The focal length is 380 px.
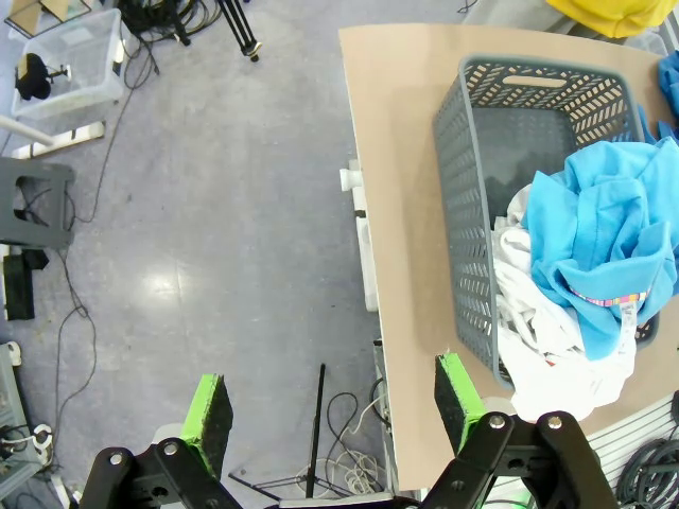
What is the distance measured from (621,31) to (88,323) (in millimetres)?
1896

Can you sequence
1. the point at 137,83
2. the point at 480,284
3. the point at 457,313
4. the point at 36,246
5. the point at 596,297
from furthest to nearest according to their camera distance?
the point at 137,83 → the point at 36,246 → the point at 457,313 → the point at 480,284 → the point at 596,297

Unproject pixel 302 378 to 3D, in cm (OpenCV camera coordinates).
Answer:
(-12.5, 42.8, 131.2)

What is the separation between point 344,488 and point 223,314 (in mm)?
825

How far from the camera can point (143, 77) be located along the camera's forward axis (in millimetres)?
1265

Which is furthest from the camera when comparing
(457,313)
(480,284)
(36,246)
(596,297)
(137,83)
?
(137,83)

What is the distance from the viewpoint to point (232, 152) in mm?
1283

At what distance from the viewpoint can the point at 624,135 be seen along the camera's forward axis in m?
0.331

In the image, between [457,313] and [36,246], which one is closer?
[457,313]

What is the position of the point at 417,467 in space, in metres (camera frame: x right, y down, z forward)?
(0.102, 0.270, 0.437)

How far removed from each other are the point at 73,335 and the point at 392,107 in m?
1.509

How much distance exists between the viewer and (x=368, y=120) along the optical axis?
1.387 feet

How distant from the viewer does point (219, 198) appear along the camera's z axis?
1287 millimetres

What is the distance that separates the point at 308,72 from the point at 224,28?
15.87 inches

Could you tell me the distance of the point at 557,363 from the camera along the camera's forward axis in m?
0.304

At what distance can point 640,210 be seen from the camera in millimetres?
268

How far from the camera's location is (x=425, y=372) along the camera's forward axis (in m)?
0.433

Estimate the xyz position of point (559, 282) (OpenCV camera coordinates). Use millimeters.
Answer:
(188, 22, 290)

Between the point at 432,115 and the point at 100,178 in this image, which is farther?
the point at 100,178

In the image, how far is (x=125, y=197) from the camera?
1.277 meters

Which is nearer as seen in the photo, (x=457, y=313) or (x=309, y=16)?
(x=457, y=313)

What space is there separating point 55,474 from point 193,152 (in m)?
1.676

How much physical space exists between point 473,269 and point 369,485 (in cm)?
129.2
